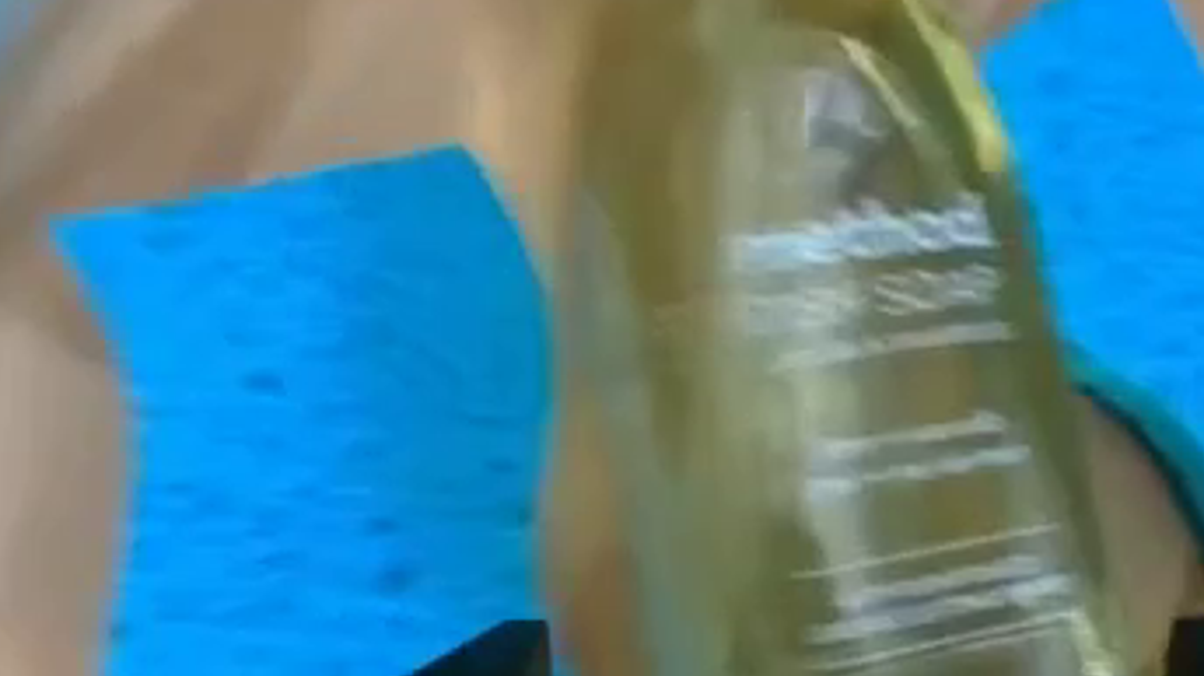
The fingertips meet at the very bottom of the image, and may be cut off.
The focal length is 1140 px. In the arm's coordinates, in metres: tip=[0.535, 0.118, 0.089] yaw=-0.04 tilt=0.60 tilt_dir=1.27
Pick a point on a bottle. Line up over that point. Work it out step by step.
Bottle: at (838, 502)
Going straight down, the gripper lands at: (823, 666)
Gap right in the image: about 0.001 m
Gap up in the image: about 0.019 m
Image right, in the arm's axes = (cos(yaw), sin(yaw)) = (cos(-0.04), sin(-0.04)) = (0.999, -0.040)
Image up, in the arm's axes = (-sin(yaw), cos(yaw)) = (0.040, 0.999)
Move = gap right * image right + gap up * image up = 0.001 * (0.999, -0.040) + 0.019 * (0.040, 0.999) = (0.002, 0.019) m
Goal = tip + move = (0.535, 0.118) + (0.002, 0.019) = (0.537, 0.137) m
Length of the move = sqrt(0.002^2 + 0.019^2) = 0.019 m
Lined up before the move (within 0.02 m)? 0.019 < 0.02, so yes
